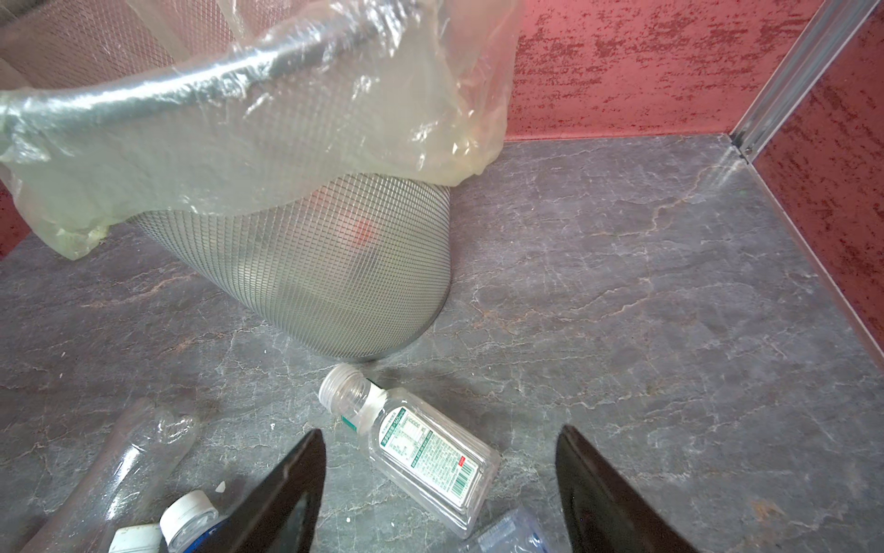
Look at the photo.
**Question:** Left or right: which direction should I push the crinkled translucent bag near (283, 152) to widen its gap from the photo's centre line?
**Answer:** left

**Question:** Suppose the crinkled translucent bag near (283, 152) moved straight down the image without any sideways drift. Would it end up in the left half of the frame?
**Answer:** yes

